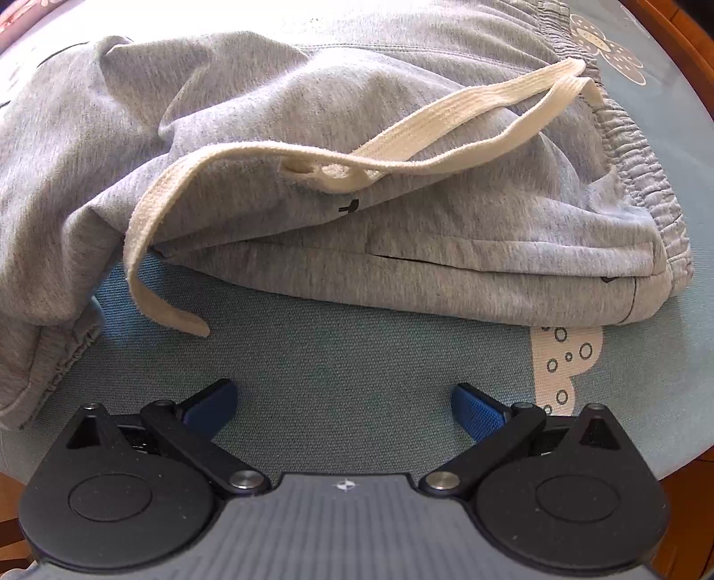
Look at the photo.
The camera sees the surface at 235,316 at a depth of 164 millimetres.
The surface at 261,395 sits 158 millimetres from the camera.
The estimated depth of the surface at 576,407 from the camera is 159 millimetres.
The distance from the camera to the surface at 633,255 is 147 millimetres.
